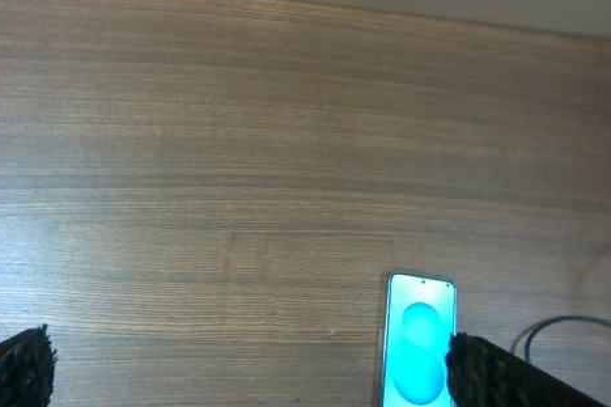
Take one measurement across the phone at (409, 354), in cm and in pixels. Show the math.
Real size ≈ 6.3 cm
Edges: (383, 354), (445, 355)
Size in pixels = √((445 - 383)² + (355 - 354)²) = 62 px
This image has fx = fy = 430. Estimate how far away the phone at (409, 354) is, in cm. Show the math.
Depth = focal length × real size / size in pixels = 430 × 6.3 / 62 = 43.7 cm
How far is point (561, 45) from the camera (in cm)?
54.3
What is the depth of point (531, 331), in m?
0.437
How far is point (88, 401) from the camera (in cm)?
36.9
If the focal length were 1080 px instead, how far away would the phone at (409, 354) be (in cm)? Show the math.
Depth = focal length × real size / size in pixels = 1080 × 6.3 / 62 = 109.7 cm
